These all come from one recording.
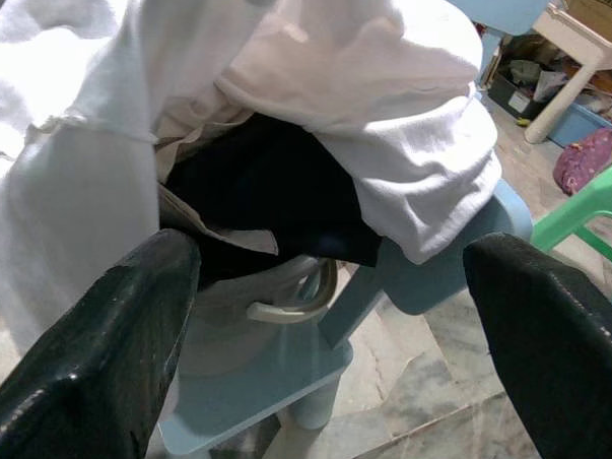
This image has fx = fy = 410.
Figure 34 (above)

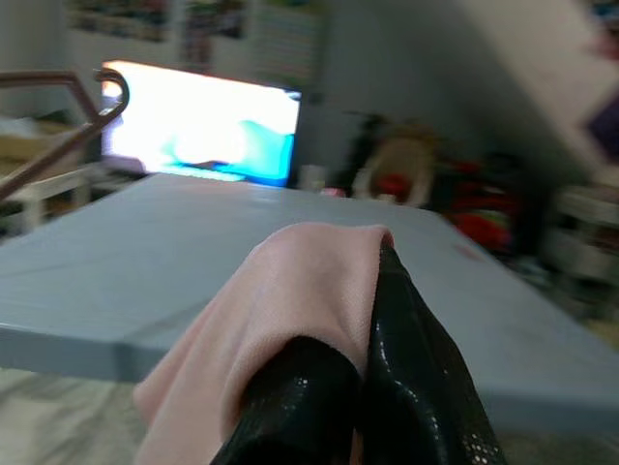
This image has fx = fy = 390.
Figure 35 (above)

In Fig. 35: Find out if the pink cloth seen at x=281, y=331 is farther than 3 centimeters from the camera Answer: yep
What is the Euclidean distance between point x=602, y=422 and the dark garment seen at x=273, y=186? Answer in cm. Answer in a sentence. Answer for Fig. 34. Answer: It comes to 25.9 centimeters.
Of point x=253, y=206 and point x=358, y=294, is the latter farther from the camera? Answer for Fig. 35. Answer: nope
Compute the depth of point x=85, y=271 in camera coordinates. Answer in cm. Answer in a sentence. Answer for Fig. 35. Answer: The depth is 43.6 centimeters.
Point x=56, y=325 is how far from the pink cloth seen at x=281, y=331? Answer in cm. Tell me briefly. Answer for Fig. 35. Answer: Estimated: 35.0 centimeters.
